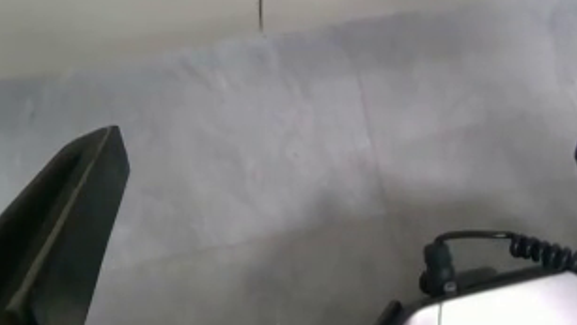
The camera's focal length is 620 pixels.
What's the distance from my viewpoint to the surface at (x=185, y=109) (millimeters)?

764 millimeters

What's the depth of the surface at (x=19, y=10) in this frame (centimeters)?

50.6 centimeters

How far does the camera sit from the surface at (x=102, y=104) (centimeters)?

75.6 centimeters

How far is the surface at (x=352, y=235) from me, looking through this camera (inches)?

29.4 inches

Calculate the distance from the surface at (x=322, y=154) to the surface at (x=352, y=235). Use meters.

0.108 meters

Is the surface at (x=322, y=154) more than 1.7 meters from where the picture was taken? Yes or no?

No

